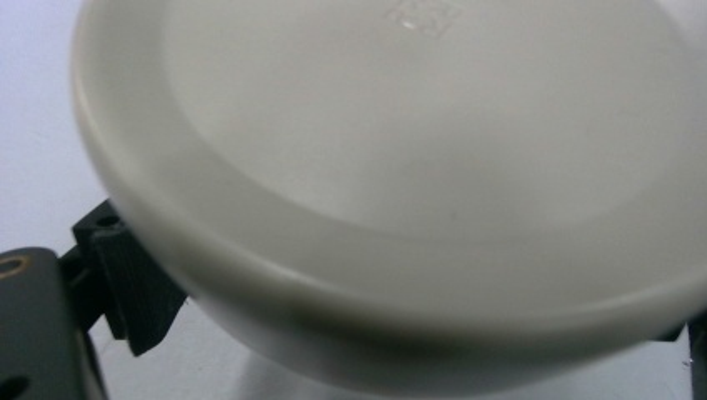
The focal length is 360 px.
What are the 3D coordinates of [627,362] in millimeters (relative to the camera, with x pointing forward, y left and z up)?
(133, -102, -60)

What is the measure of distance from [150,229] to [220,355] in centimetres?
7.8

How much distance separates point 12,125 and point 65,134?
27mm

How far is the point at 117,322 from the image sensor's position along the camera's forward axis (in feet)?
0.248

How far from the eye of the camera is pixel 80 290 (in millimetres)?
70

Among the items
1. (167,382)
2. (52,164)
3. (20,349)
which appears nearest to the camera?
(20,349)

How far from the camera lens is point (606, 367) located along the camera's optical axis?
0.131 meters

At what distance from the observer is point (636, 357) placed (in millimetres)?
134

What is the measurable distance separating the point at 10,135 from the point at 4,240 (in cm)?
5.9

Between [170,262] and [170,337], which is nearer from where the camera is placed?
[170,262]

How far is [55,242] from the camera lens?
0.148m

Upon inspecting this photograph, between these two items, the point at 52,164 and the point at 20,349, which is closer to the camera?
the point at 20,349

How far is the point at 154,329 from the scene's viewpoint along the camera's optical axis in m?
0.077

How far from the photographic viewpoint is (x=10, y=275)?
67mm

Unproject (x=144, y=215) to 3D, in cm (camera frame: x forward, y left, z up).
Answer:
(7.2, 4.2, -0.3)

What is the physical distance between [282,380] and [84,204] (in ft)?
0.381

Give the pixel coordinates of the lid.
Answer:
(401, 167)

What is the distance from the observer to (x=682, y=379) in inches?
5.19
